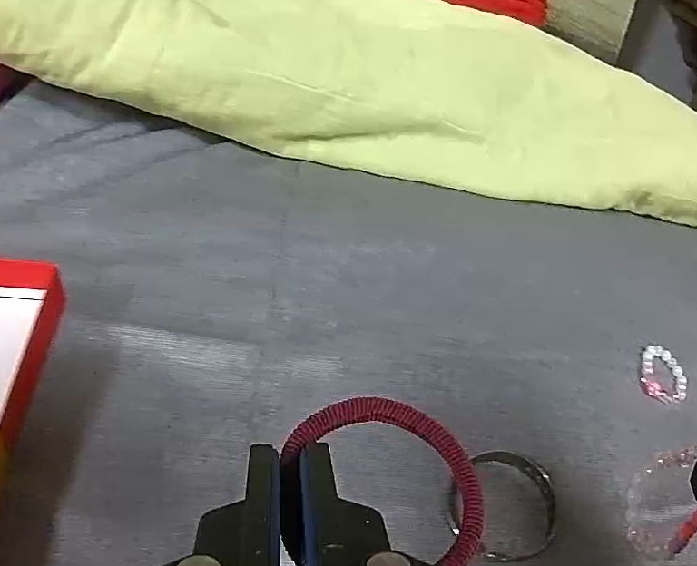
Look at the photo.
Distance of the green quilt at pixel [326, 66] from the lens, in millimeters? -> 438
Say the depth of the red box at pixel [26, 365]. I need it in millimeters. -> 245
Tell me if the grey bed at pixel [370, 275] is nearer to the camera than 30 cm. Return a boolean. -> False
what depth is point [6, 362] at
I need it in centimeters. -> 26.4
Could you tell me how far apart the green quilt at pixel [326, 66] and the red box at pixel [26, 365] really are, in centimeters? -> 32.7
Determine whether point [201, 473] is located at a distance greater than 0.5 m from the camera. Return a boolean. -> False
